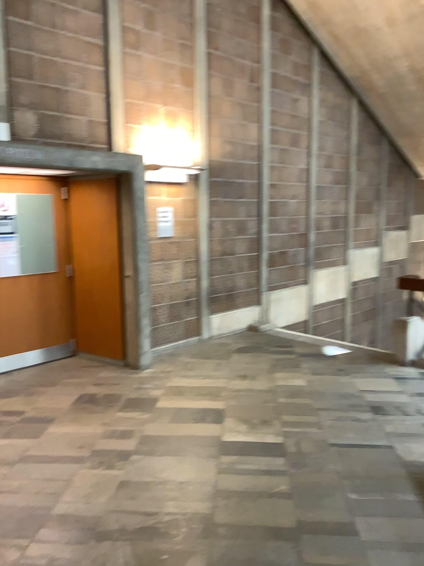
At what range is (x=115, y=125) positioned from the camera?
16.1ft

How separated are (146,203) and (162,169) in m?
0.40

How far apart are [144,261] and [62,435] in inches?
78.7

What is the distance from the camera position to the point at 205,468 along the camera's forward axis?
3051 millimetres

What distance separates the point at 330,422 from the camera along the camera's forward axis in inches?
146

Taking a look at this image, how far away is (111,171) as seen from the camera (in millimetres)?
4649

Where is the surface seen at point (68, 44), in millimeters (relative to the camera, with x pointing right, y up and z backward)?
(-1354, 2255, -4454)

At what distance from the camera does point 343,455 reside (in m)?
3.20

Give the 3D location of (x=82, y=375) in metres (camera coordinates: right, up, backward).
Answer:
(-1.33, -0.95, -4.87)

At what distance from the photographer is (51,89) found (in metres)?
4.37

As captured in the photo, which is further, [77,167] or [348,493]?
[77,167]

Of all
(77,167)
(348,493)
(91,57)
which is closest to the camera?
(348,493)

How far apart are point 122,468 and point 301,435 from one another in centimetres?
130

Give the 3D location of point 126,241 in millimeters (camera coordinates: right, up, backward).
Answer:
(-885, 435, -4923)

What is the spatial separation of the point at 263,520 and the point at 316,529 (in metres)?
0.28

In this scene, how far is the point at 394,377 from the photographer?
4664 mm

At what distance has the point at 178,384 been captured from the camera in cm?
455

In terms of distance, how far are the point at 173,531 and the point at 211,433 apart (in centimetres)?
110

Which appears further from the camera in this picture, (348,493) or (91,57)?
(91,57)

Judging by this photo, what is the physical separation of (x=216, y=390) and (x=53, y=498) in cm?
189

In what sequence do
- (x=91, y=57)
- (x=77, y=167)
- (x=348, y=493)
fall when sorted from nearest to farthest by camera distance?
1. (x=348, y=493)
2. (x=77, y=167)
3. (x=91, y=57)

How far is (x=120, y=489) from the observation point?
9.32 ft
